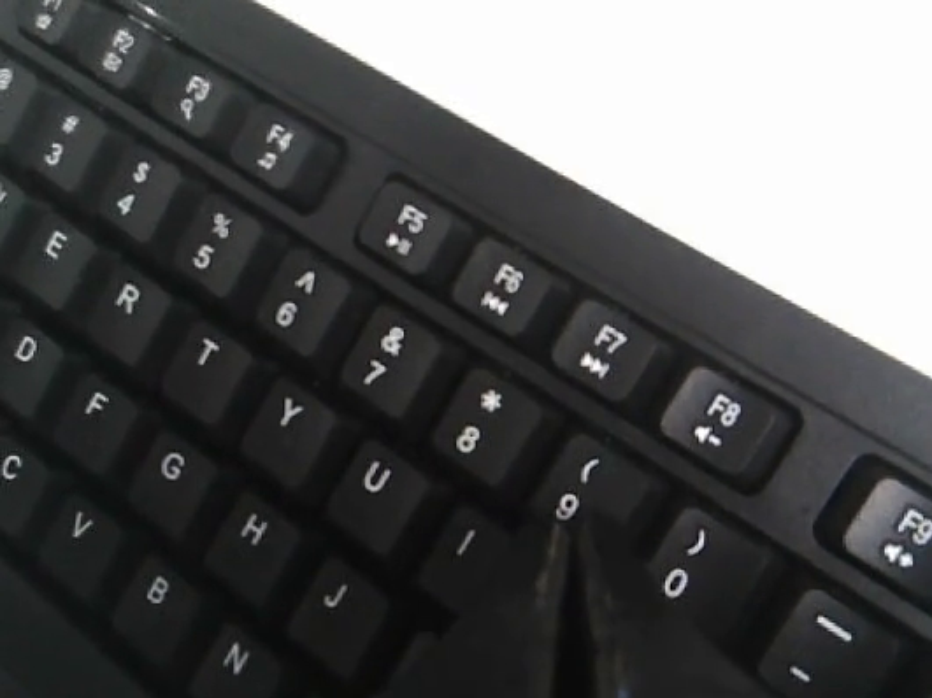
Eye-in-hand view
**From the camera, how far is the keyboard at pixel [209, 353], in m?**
The camera is 0.147 m from the keyboard at pixel [209, 353].

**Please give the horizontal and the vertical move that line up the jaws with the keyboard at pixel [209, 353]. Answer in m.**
Correction is 0.060 m left and 0.027 m up.

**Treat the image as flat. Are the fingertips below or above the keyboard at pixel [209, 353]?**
In the image, the fingertips are below the keyboard at pixel [209, 353].

